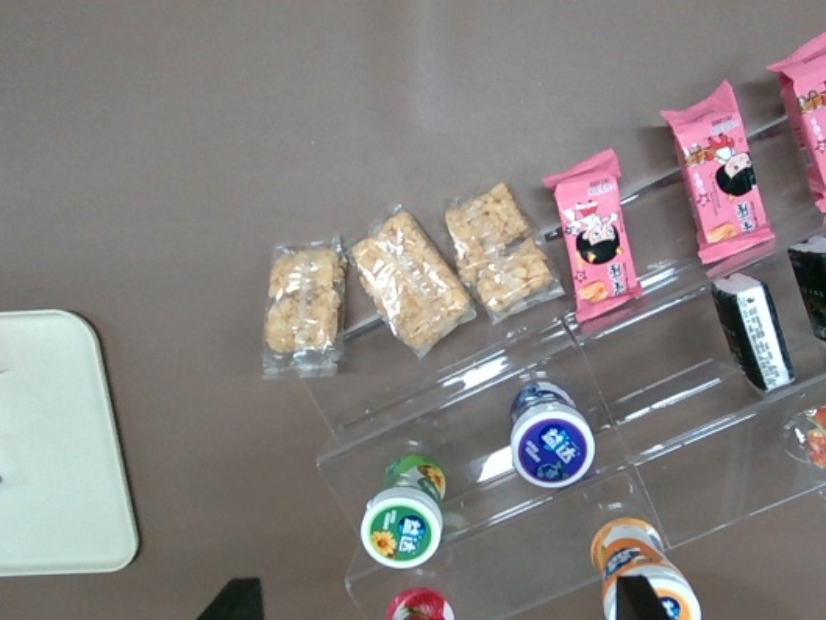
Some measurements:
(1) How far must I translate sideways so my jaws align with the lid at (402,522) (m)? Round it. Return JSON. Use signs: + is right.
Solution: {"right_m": -0.05}
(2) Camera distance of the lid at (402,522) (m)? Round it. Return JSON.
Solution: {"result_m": 0.41}
